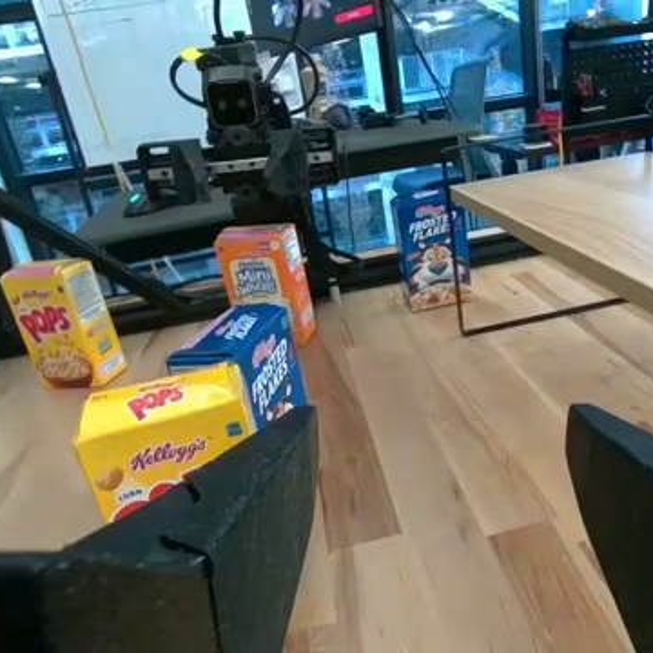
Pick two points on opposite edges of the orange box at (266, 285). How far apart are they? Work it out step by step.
Physical size: about 8.0 cm
Edge pixels: (227, 294), (305, 277)
Apparent size = sqrt((305 - 227)^2 + (294 - 277)^2) = 80 px
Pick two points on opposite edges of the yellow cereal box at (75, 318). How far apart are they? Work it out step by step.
Physical size: about 8.5 cm
Edge pixels: (24, 339), (105, 307)
Apparent size = sqrt((105 - 24)^2 + (339 - 307)^2) = 87 px
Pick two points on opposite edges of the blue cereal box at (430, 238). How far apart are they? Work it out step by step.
Physical size: about 12.9 cm
Edge pixels: (425, 190), (439, 306)
Apparent size = sqrt((439 - 425)^2 + (306 - 190)^2) = 117 px
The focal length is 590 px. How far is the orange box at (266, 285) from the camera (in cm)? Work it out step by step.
Depth = focal length * physical size / apparent size = 590 * 8.0 / 80 = 59.0 cm
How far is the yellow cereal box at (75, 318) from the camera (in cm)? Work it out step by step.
Depth = focal length * physical size / apparent size = 590 * 8.5 / 87 = 57.6 cm
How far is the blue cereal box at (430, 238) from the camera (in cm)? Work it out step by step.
Depth = focal length * physical size / apparent size = 590 * 12.9 / 117 = 65.1 cm
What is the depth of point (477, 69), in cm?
307.3
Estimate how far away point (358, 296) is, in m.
0.74
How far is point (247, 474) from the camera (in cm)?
7.7
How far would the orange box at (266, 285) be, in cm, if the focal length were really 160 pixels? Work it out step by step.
Depth = focal length * physical size / apparent size = 160 * 8.0 / 80 = 16.0 cm
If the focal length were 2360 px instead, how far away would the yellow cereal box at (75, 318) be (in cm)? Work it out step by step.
Depth = focal length * physical size / apparent size = 2360 * 8.5 / 87 = 230.6 cm
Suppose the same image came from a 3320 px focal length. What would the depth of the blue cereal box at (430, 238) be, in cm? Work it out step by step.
Depth = focal length * physical size / apparent size = 3320 * 12.9 / 117 = 366.1 cm
